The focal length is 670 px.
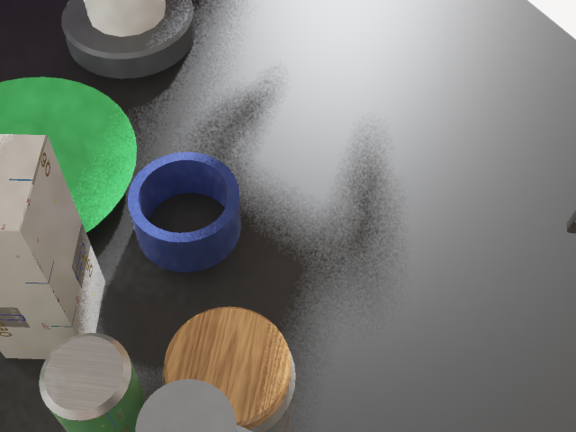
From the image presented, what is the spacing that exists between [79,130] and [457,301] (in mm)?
390

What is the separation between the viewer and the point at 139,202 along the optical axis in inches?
21.87

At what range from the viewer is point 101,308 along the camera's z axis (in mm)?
547

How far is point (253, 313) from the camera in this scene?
0.428 m

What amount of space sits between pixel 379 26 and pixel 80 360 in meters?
0.528

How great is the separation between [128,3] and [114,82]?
3.35 inches

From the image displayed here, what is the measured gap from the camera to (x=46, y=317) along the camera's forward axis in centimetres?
45.6

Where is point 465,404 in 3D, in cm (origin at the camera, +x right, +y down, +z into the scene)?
(13.4, 14.3, 51.3)

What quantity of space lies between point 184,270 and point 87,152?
0.166 metres

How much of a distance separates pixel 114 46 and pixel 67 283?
12.38 inches

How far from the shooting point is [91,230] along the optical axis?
59.0cm

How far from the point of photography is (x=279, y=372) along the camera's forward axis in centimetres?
40.6

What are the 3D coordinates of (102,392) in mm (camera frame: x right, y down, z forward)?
(-105, 100, 371)

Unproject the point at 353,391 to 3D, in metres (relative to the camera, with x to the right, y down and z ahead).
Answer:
(0.050, 0.135, 0.515)

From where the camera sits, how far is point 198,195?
616 millimetres

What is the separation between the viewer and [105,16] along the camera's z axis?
0.667 meters

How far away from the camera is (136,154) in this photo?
2.020 ft

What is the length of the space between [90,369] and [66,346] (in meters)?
0.021
